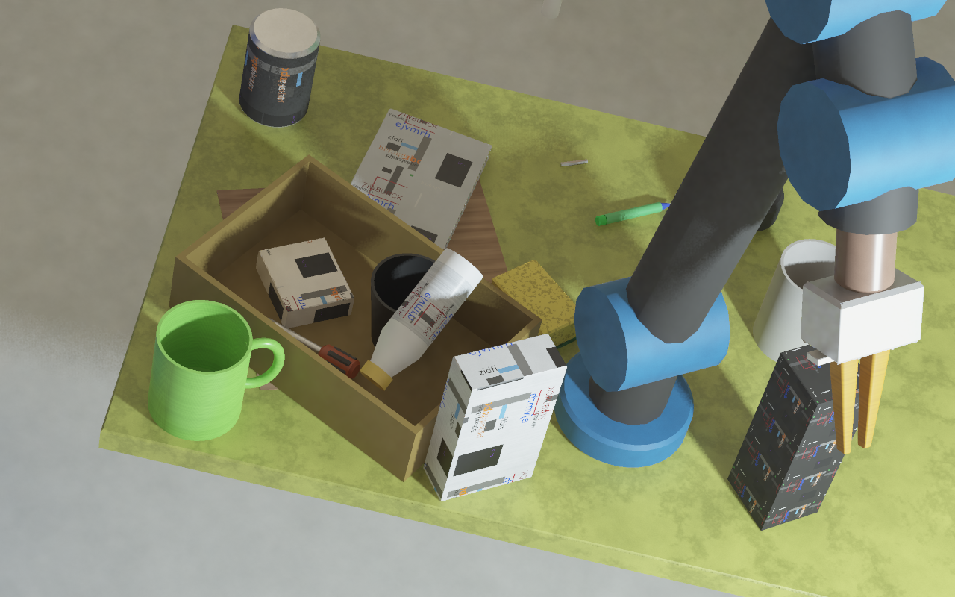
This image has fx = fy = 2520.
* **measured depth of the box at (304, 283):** 2.49 m
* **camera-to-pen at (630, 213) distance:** 2.66 m
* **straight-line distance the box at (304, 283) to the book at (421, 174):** 0.22 m
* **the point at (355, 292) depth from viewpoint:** 2.53 m
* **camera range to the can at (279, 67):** 2.59 m
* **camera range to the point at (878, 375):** 2.08 m
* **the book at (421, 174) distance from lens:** 2.63 m
